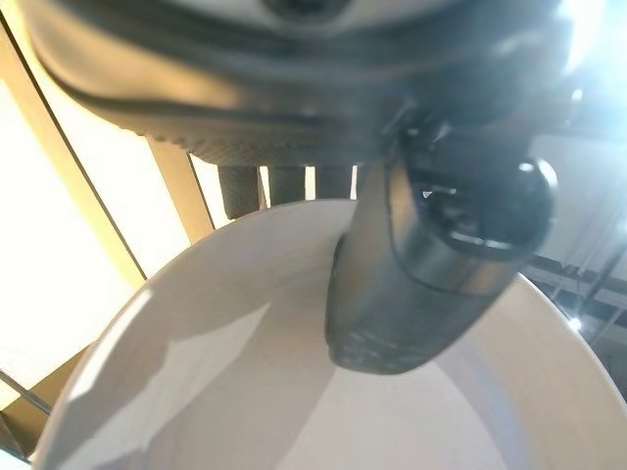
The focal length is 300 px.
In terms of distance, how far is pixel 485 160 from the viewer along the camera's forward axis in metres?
0.062

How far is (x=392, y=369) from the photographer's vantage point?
9.1 cm

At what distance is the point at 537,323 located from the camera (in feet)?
0.395

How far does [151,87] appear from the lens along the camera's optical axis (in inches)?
2.16

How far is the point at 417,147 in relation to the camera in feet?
0.201

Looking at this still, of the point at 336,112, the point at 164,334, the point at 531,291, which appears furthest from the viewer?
the point at 531,291

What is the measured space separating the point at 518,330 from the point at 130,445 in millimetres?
138

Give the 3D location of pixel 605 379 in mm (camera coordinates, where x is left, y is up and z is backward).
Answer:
(-107, -51, -113)

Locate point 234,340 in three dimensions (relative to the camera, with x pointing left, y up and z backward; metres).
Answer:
(0.030, -0.031, -0.097)

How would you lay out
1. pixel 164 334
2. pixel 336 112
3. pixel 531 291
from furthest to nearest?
pixel 531 291, pixel 164 334, pixel 336 112

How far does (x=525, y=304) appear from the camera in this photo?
0.120 metres

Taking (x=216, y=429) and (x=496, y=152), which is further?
(x=216, y=429)

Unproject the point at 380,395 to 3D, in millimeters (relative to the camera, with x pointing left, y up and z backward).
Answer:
(-20, -56, -111)

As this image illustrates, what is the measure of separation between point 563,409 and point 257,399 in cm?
11.5

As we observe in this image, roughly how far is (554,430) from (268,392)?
108 mm

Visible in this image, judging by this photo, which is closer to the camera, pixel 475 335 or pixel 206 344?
pixel 206 344

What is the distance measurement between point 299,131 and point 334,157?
1.4 cm

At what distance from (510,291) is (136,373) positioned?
0.132 metres

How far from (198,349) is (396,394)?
74 millimetres

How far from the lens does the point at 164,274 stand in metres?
0.086

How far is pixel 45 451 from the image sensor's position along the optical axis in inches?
2.41

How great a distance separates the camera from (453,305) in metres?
0.065

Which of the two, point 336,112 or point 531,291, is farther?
point 531,291
